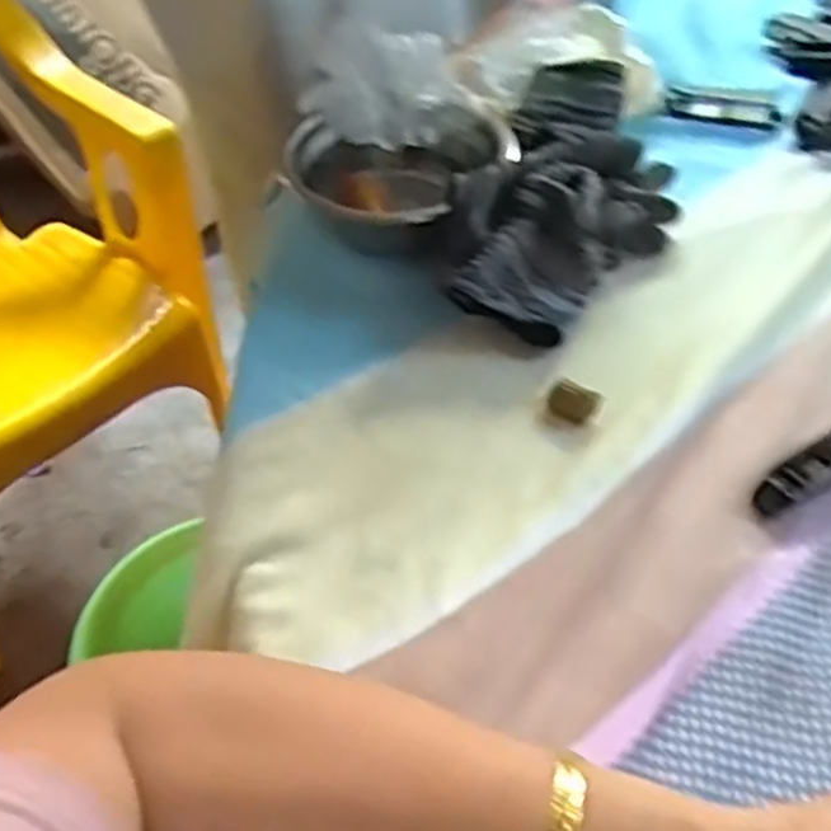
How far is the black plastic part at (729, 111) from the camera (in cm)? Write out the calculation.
Edges: (663, 101), (783, 114)
True span ≈ 8.0 cm
Span in the image = √((783 - 663)² + (114 - 101)²) = 121 px
Focal length ≈ 910 px
Distance from the camera = focal length · true span / span in the image = 910 · 8.0 / 121 = 60.2 cm
